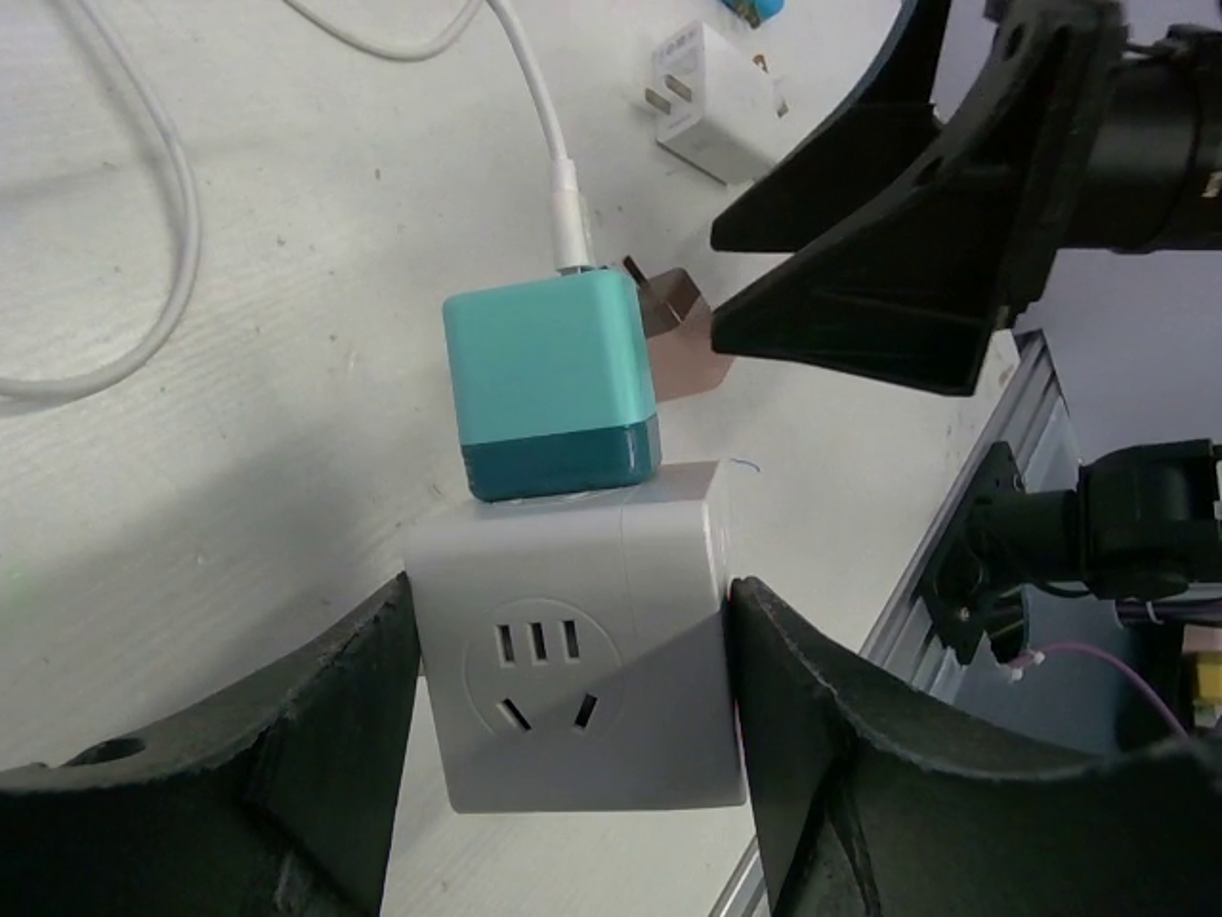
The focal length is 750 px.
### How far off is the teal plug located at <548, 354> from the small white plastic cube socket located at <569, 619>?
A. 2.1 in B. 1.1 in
A

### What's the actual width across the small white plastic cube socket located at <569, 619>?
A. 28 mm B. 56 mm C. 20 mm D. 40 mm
B

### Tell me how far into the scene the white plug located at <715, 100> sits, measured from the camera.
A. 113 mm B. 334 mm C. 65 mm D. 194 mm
B

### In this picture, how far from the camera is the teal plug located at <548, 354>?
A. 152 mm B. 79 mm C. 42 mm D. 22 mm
A

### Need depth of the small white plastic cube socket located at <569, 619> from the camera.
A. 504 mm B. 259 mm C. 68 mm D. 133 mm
D

